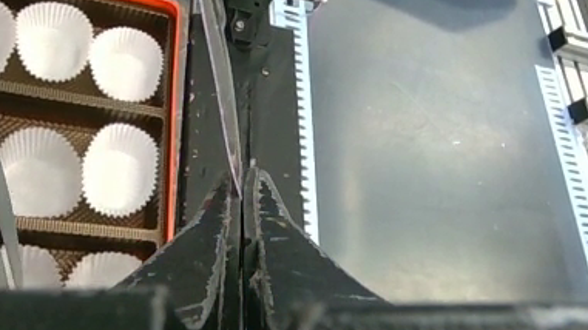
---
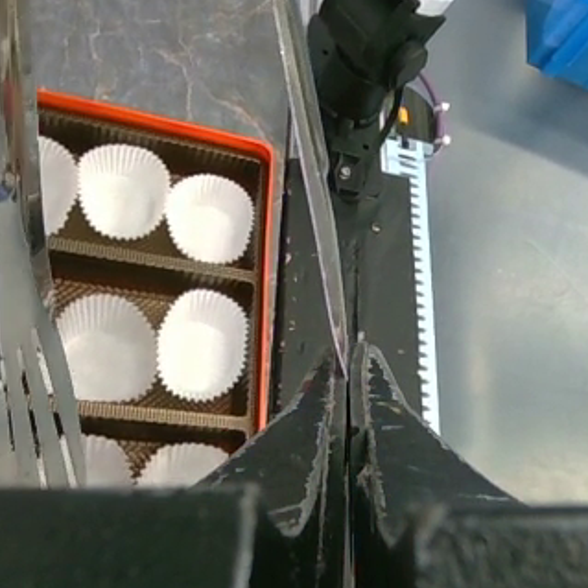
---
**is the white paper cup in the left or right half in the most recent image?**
left

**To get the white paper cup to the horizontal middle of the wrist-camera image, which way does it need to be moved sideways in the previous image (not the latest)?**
right

